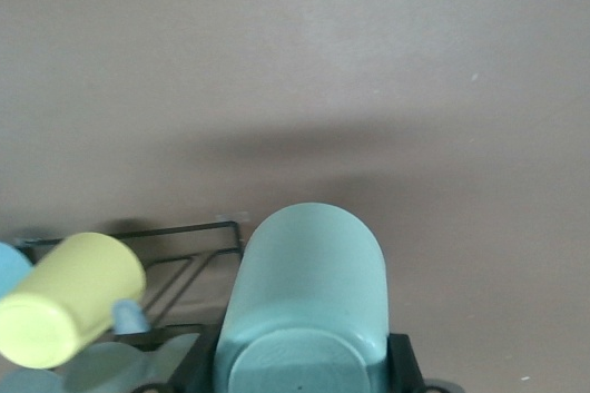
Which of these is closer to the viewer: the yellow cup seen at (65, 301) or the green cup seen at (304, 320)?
Looks like the green cup.
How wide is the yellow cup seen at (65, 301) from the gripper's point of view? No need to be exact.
That'd be about 7 centimeters.
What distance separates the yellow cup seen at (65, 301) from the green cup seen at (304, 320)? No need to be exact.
Best guess: 23 centimeters.
